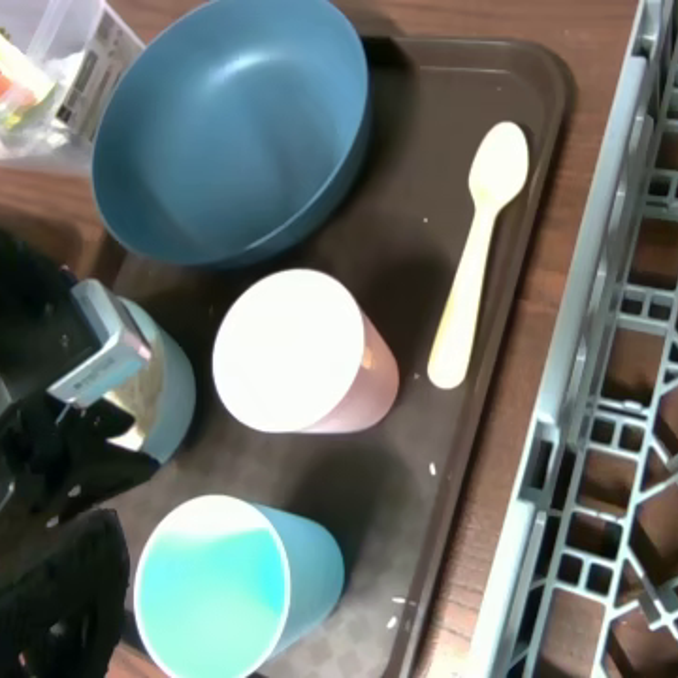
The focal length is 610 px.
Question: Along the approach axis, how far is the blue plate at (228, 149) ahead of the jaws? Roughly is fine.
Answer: Still 38 centimeters.

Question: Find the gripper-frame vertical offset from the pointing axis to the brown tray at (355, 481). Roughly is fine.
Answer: It's 14 centimeters down.

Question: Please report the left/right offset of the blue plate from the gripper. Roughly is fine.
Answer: Just about 13 centimeters to the left.

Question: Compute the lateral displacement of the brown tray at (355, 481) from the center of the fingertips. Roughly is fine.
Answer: 3 centimeters to the left, more or less.

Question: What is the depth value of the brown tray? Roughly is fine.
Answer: Approximately 34 centimeters.

